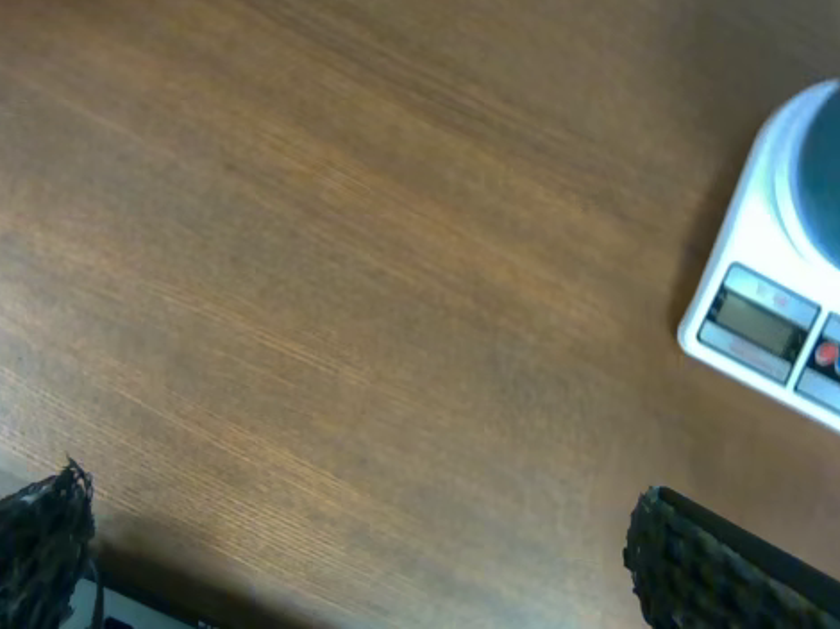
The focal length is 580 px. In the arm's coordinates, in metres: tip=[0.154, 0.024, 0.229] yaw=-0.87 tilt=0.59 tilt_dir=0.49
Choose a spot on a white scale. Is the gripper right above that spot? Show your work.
White scale: at (789, 326)
Where the gripper would land: (310, 414)
Offset right in the picture ≈ 0.298 m
Offset up in the picture ≈ 0.056 m
Picture right, in the arm's axes = (cos(yaw), sin(yaw)) = (cos(-0.87), sin(-0.87)) = (0.645, -0.764)
Picture up, in the arm's axes = (-sin(yaw), cos(yaw)) = (0.764, 0.645)
Move = offset right * picture right + offset up * picture up = 0.298 * (0.645, -0.764) + 0.056 * (0.764, 0.645) = (0.235, -0.192) m
New position = tip + move = (0.154, 0.024) + (0.235, -0.192) = (0.389, -0.168) m
Distance to move = sqrt(0.235^2 + (-0.192)^2) = 0.303 m
Lined up (within 0.02 m)? 0.303 >= 0.02, so no
